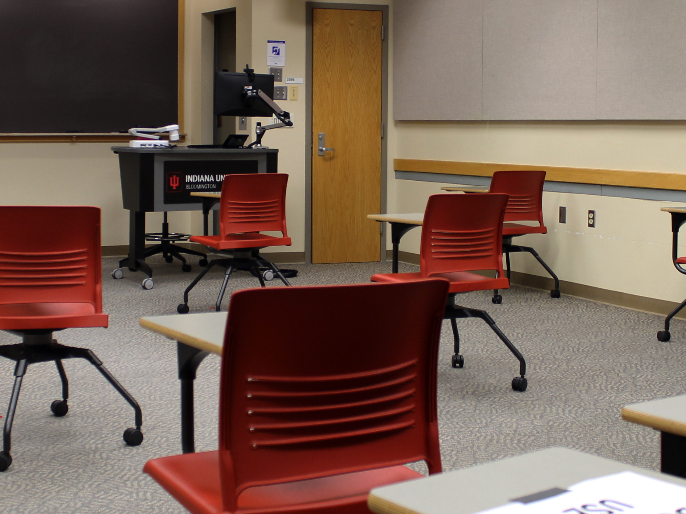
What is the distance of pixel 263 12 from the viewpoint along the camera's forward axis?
8171 mm

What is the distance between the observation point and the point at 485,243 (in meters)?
4.29

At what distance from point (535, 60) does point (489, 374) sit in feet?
10.6

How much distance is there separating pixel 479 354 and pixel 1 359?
238 cm

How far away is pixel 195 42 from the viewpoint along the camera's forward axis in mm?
9038

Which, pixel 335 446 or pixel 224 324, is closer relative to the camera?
pixel 335 446

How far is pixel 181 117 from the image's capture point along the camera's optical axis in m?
9.10

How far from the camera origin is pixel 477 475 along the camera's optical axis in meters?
1.18

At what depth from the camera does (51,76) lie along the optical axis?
8.53m

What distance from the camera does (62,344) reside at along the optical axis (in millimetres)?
4279

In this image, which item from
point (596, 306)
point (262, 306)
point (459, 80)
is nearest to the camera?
point (262, 306)

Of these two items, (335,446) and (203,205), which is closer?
(335,446)

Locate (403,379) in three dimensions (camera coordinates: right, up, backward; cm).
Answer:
(12, -23, -183)

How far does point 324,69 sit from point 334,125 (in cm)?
49

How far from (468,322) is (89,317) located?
295 cm

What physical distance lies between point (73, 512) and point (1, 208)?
3.62ft

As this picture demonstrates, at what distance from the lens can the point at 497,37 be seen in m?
7.31

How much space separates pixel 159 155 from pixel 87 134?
1.62 meters

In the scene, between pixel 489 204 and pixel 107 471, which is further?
pixel 489 204

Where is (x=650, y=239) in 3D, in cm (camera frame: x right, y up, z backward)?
(201, 11, -618)

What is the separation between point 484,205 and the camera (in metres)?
4.21

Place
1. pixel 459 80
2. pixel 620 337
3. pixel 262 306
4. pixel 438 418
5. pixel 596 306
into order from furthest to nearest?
pixel 459 80 > pixel 596 306 > pixel 620 337 > pixel 438 418 > pixel 262 306

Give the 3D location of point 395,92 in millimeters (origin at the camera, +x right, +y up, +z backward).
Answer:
(464, 1457, -8487)
